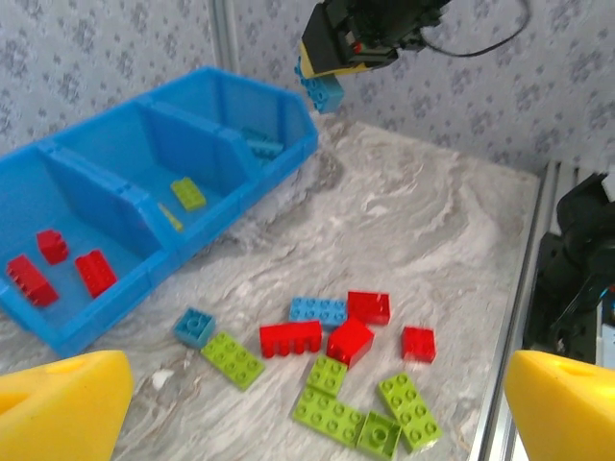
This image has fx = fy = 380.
As seen in the photo, from the gripper the green brick near [223, 351] is off to the left.
The blue bin near [92, 182] is out of line with the gripper, and to fix that it must be moved in the image to the right.
The lime brick near [319, 412] is offset from the blue bin near [92, 182], in the camera's directions, by 258 mm to the right, 226 mm down and 76 mm back.
